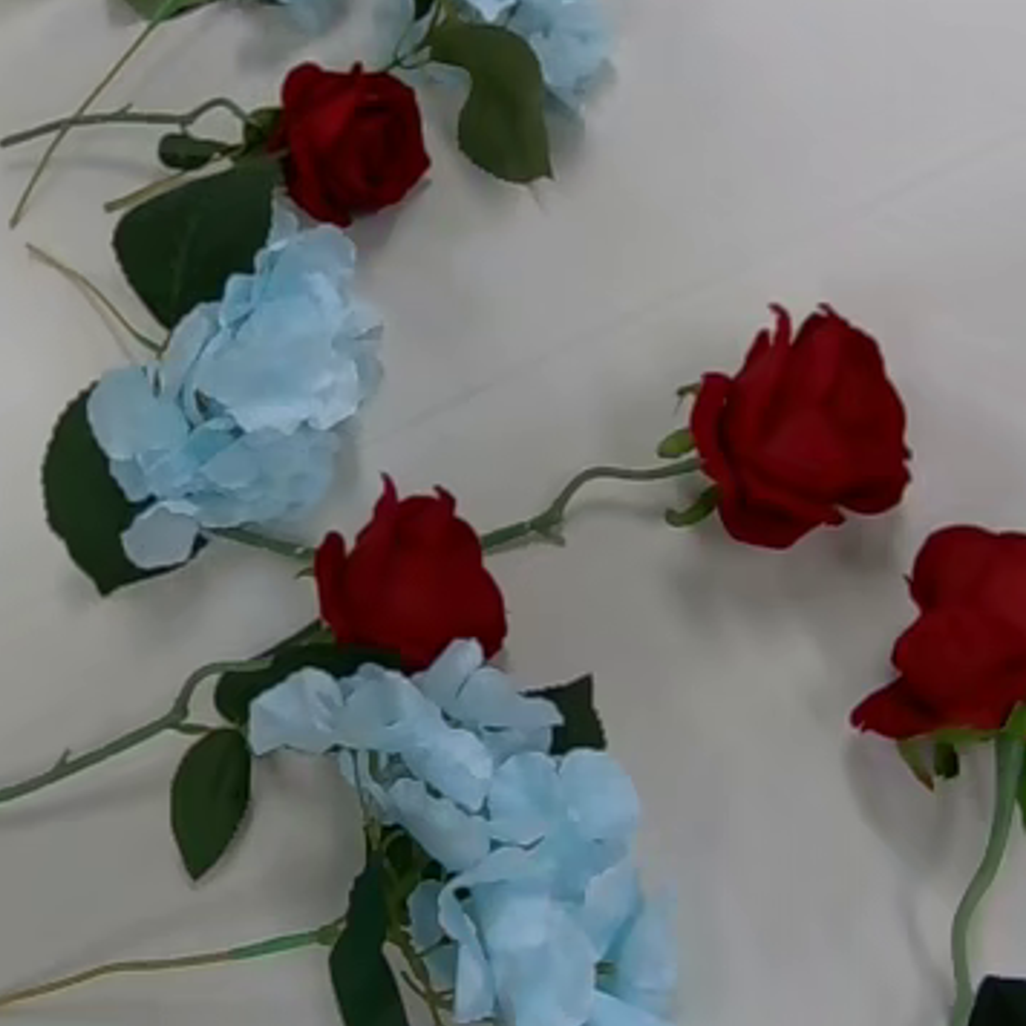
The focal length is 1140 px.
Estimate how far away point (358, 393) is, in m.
0.51
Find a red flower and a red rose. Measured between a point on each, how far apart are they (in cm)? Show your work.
Red flower: pixel (338, 148), depth ≈ 55.3 cm
Red rose: pixel (819, 425), depth ≈ 39.4 cm
Gap in the image plane ≈ 22.8 cm
Depth gap = 55.3 − 39.4 = 15.9 cm
Total distance = √(gap in the image plane² + depth gap²) = √(22.8² + 15.9²) = 27.8 cm
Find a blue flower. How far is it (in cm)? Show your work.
Pixel: (260, 399)
Edges: (175, 332), (324, 489)
Apparent size = √((324 − 175)² + (489 − 332)²) = 216 px
True size ≈ 9.8 cm
Distance from the camera = focal length × true size / apparent size = 1140 × 9.8 / 216 = 51.7 cm
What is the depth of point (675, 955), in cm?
38.5
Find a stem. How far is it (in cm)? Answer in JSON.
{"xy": [1007, 756], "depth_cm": 35.9}
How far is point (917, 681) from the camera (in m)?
0.36
